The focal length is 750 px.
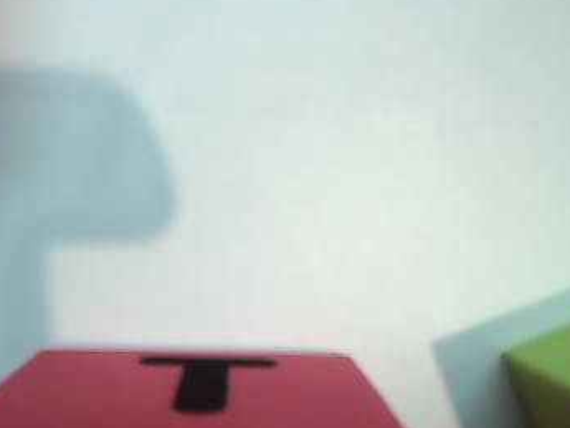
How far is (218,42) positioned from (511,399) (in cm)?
7.8

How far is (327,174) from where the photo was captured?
0.125 metres

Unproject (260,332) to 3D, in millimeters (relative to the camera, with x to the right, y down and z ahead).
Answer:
(-4, 20, 125)

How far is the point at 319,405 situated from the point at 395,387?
37mm

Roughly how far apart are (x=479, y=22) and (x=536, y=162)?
0.025 metres

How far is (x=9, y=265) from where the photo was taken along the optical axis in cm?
12.1

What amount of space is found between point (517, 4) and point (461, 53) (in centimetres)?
1.2

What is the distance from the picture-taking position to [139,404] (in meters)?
0.090

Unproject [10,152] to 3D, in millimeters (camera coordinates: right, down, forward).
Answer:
(-44, -10, 120)

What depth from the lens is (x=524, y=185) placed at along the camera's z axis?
0.128m

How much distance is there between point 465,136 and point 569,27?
24mm

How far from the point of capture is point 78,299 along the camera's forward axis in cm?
12.2

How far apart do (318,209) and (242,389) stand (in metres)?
0.037

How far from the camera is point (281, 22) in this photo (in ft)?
0.406

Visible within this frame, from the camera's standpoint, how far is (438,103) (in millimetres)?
126

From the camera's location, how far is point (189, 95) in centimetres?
12.3

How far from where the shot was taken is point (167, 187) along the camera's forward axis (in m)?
0.123

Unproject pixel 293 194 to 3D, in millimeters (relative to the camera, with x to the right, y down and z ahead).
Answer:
(1, -3, 125)
